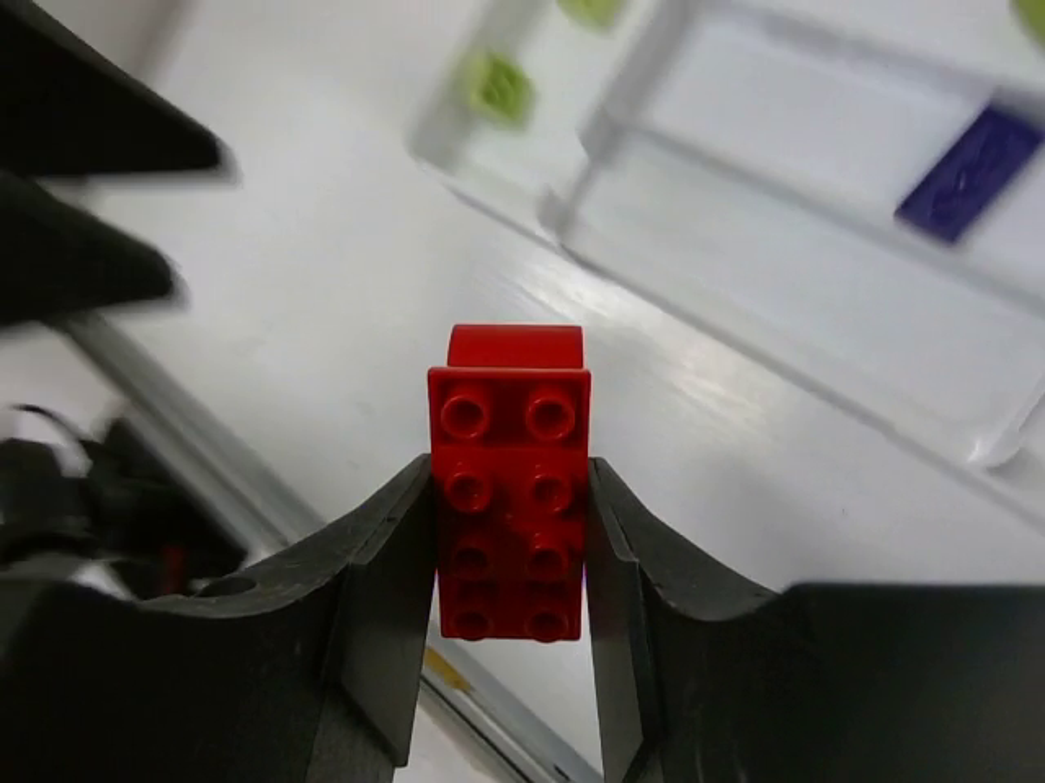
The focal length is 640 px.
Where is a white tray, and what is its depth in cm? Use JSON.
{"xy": [735, 167], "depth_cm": 36.1}
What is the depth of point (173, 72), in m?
0.58
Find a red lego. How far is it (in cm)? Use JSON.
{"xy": [510, 398], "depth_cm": 12.7}
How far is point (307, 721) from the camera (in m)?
0.07
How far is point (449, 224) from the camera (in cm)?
43.8
